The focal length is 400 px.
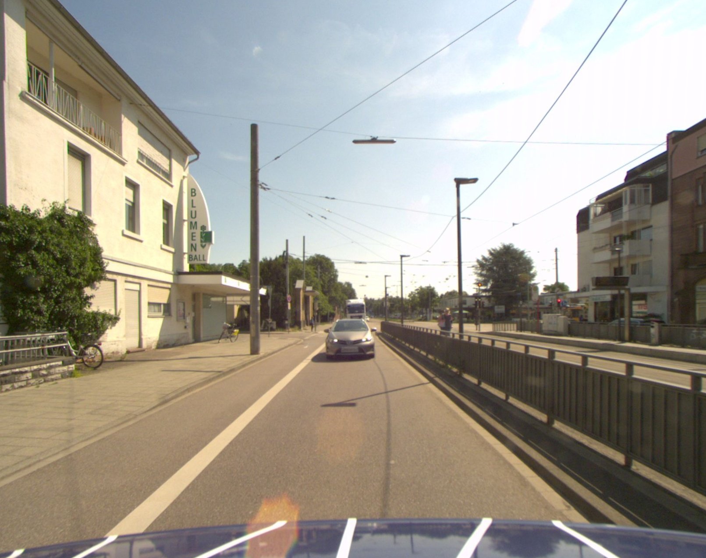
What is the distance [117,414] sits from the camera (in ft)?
21.5

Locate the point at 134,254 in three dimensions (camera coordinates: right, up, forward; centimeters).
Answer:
(-849, 90, 1562)

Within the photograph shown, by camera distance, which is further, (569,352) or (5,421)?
(569,352)

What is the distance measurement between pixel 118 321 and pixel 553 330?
25.2 m

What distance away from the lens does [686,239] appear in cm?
2869

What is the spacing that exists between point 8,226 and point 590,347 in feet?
72.9

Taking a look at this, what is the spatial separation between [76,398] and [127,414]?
6.21 ft

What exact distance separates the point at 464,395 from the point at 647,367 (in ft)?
30.2

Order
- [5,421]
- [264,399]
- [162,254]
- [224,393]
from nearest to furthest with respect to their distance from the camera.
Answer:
[5,421]
[264,399]
[224,393]
[162,254]

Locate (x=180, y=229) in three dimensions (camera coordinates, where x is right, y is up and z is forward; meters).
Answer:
(-8.48, 2.32, 19.88)

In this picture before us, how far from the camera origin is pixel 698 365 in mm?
13017

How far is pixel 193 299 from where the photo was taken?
2161 centimetres

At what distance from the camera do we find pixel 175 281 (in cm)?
1865

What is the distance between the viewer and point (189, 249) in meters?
20.2

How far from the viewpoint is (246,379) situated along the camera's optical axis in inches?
417

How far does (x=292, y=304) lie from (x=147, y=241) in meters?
23.3

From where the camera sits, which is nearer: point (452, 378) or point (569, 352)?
point (452, 378)

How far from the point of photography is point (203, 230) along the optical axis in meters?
20.2

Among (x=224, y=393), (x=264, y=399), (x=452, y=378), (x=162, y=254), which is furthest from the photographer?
(x=162, y=254)

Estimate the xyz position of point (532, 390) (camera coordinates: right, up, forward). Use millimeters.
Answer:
(2481, -1563, 5404)

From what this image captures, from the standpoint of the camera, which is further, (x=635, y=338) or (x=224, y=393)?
(x=635, y=338)

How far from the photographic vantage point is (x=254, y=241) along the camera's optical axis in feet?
50.9

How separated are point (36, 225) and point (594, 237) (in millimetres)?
43137
